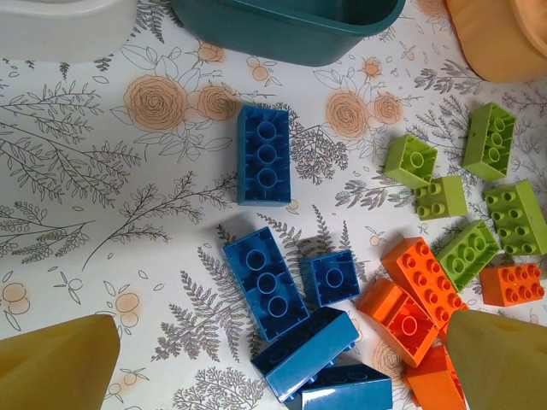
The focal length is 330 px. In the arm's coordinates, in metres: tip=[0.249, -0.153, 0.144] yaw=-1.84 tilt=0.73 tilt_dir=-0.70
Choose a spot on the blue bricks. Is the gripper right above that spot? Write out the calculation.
Blue bricks: pixel (263, 154)
Spot straight below the gripper: (210, 298)
Offset right in the image ≈ 0.029 m
Offset up in the image ≈ 0.094 m
Image right, in the arm's axes = (cos(yaw), sin(yaw)) = (cos(-1.84), sin(-1.84)) = (-0.266, -0.964)
Image up, in the arm's axes = (-sin(yaw), cos(yaw)) = (0.964, -0.266)
Move = offset right · image right + offset up · image up = 0.029 · (-0.266, -0.964) + 0.094 · (0.964, -0.266) = (0.083, -0.053) m
Target = tip + move = (0.249, -0.153) + (0.083, -0.053) = (0.332, -0.206) m
Distance to move = √(0.083² + (-0.053)²) = 0.098 m
Lined up (within 0.02 m)? 0.098 ≥ 0.02, so no
